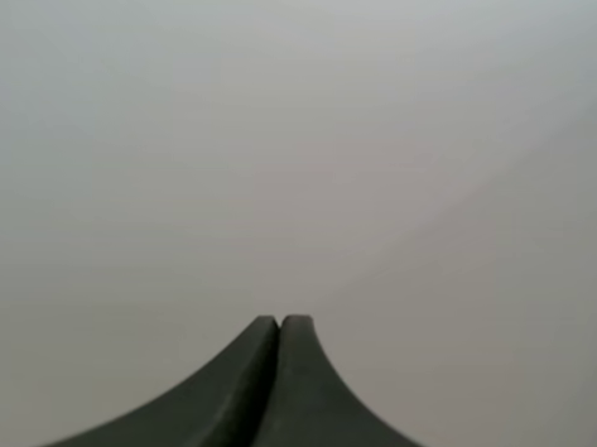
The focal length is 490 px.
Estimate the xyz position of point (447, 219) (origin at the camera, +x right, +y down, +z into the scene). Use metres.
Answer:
(0.125, -0.004, 0.401)

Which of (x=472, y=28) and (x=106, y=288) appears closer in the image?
(x=472, y=28)

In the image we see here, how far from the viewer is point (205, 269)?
41.4 cm

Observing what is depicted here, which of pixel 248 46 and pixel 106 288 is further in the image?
pixel 106 288

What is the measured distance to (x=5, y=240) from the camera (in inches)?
16.32

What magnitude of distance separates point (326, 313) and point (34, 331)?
24.4 cm

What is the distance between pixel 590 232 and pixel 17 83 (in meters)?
0.48

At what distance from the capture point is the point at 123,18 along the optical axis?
15.12 inches

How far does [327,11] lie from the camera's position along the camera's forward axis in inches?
14.89

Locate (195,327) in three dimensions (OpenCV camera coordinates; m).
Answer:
(-0.086, 0.087, 0.423)

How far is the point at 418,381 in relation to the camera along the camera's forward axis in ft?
1.40

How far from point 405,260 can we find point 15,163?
325mm

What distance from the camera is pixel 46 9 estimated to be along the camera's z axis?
0.38 meters

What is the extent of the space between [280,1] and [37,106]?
0.684 feet

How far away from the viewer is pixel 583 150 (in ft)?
1.28

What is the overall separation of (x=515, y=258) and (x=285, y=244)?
0.20 m

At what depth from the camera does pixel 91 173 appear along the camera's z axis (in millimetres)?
403

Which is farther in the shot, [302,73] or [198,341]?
[198,341]

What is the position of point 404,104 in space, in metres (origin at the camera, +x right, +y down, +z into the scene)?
(0.086, -0.096, 0.387)

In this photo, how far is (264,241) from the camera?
1.340 ft

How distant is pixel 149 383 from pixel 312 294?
159 mm
